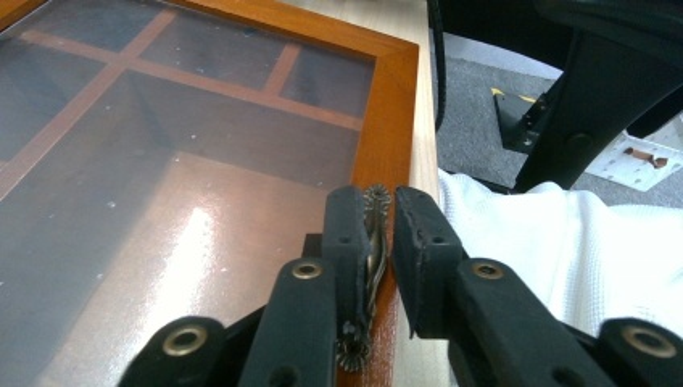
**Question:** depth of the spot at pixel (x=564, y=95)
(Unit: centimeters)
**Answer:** That's 34.5 centimeters.

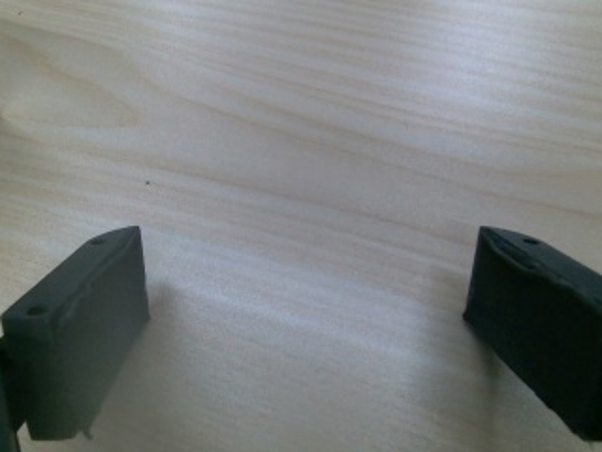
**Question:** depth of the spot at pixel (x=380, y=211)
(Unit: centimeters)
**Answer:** That's 11.9 centimeters.

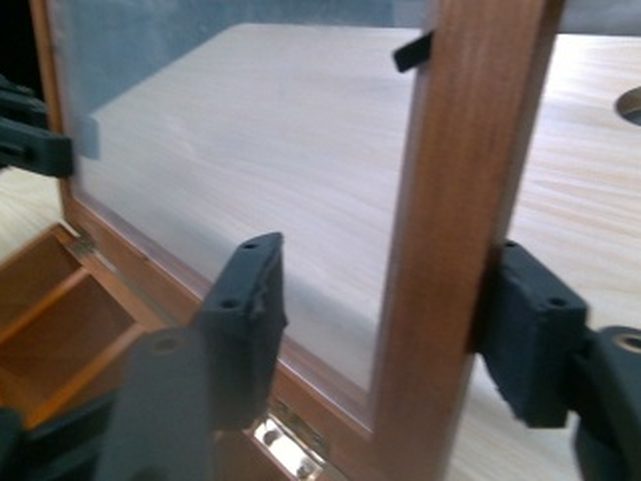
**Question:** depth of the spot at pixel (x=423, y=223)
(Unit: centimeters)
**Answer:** That's 7.8 centimeters.

